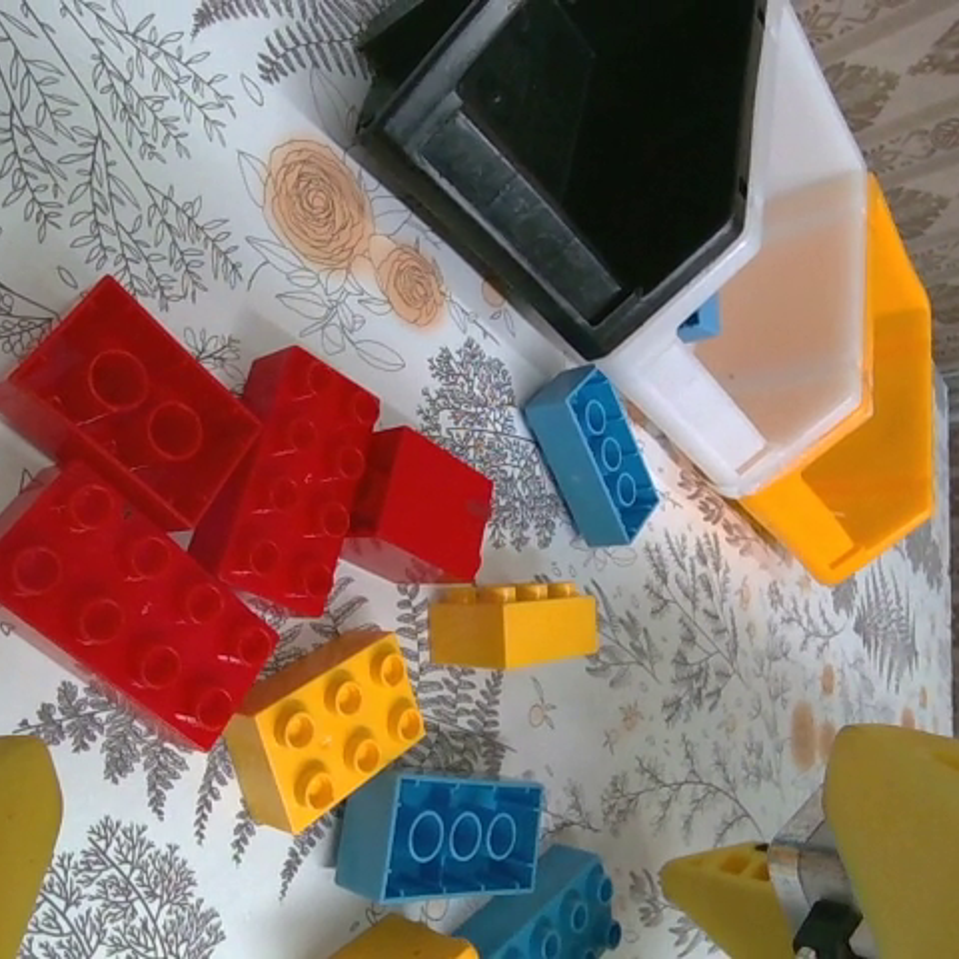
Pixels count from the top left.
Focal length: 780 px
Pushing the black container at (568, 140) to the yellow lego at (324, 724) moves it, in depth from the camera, closer
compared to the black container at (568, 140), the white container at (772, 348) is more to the right in this shot.
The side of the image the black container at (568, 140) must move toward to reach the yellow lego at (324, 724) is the left.
